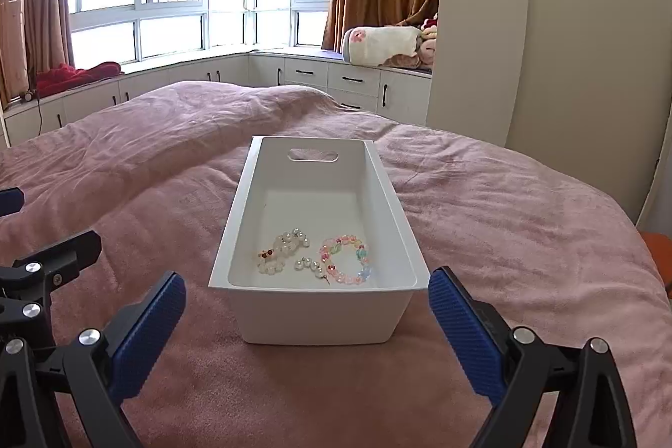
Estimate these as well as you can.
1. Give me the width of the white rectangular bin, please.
About 0.182 metres.
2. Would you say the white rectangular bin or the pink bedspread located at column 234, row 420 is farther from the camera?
The white rectangular bin.
